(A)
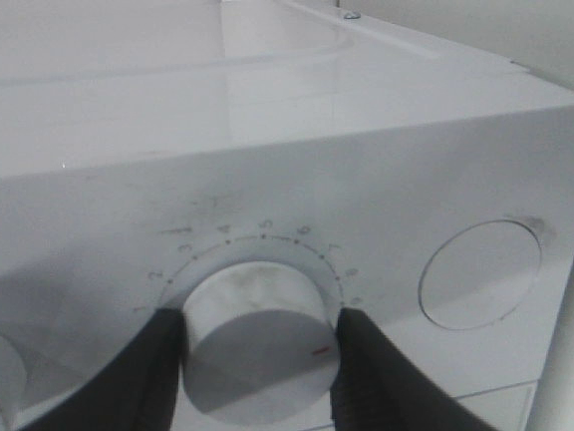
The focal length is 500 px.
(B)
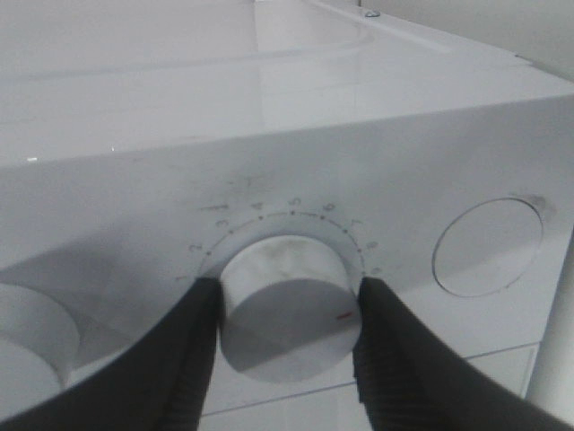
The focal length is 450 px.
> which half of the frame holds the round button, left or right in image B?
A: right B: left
A
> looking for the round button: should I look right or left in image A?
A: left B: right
B
